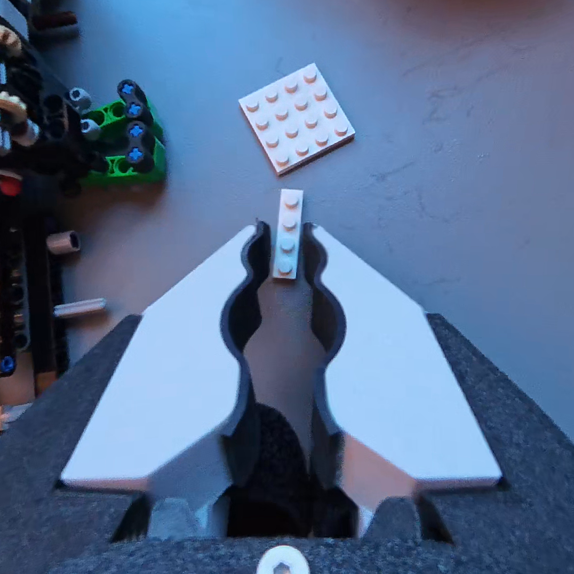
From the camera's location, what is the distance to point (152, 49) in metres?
0.17

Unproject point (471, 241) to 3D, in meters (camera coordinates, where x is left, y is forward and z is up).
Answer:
(-0.065, 0.151, 0.016)

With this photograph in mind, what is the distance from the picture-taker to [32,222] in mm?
148

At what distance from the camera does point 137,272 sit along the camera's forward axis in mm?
154

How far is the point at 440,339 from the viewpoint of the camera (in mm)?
90

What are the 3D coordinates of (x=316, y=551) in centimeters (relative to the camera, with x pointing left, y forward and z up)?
(-0.4, 5.3, -3.2)

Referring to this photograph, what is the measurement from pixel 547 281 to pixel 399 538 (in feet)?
0.40

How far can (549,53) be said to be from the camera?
0.16 m

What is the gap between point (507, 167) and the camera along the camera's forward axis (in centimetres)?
15.4

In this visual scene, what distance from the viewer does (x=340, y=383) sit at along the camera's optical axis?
80 mm

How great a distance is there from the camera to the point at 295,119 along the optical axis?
15.6 centimetres

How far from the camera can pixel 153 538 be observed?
0.06m

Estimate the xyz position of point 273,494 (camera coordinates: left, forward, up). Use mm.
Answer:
(4, 141, -67)
